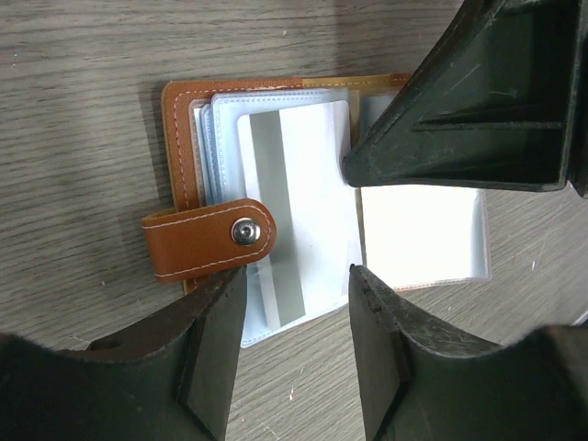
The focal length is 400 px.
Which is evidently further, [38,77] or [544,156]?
[544,156]

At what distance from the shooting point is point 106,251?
129 millimetres

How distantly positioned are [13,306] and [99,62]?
76mm

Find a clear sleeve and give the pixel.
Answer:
(423,230)

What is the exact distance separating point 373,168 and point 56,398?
0.453 ft

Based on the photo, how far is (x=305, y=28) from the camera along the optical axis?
6.17 inches

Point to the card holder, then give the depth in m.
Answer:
(178, 138), 0.130 m

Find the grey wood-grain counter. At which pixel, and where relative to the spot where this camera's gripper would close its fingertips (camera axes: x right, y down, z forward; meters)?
(31,92), offset (-0.073, -0.054, -0.038)

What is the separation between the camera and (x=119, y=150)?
126mm

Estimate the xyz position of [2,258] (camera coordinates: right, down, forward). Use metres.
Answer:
(-0.083, 0.011, 0.114)

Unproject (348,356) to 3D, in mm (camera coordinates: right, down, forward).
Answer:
(28, 70, 204)

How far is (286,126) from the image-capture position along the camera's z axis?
0.152m

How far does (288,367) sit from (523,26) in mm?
160

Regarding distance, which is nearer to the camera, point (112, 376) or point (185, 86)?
point (112, 376)

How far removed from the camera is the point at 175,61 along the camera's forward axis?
131mm

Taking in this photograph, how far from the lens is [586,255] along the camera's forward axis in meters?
0.377

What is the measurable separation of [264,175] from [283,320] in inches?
2.40

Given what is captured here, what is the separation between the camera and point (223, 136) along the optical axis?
137mm

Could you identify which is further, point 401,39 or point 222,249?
point 401,39

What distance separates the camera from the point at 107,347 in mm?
70
